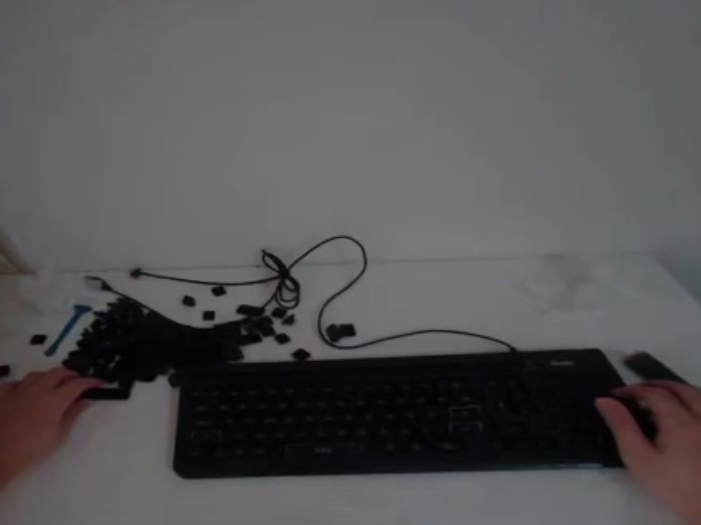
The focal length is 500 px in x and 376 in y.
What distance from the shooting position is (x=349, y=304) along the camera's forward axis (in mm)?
594

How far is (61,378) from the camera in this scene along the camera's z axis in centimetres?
43.0

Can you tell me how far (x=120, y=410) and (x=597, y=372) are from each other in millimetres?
463

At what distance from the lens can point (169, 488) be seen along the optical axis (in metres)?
0.394

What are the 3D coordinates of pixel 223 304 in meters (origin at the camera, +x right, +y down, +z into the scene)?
(-0.155, 0.068, 0.586)

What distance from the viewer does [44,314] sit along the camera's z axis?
21.31 inches

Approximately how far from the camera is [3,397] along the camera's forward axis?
15.79 inches

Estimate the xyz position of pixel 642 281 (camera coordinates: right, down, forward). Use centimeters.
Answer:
(32.2, 3.4, 66.5)

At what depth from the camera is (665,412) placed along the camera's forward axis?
1.478 ft

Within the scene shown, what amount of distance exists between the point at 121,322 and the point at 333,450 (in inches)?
12.07

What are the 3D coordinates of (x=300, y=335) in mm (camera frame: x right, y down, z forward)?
(-58, 109, 553)

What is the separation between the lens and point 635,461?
1.448 feet

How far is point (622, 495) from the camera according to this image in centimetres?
43.8

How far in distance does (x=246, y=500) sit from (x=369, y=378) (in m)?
0.192

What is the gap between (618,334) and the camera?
0.583 m
